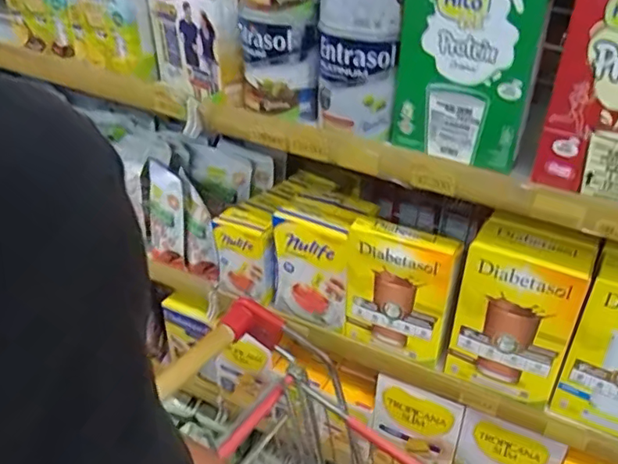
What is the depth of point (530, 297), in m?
0.648
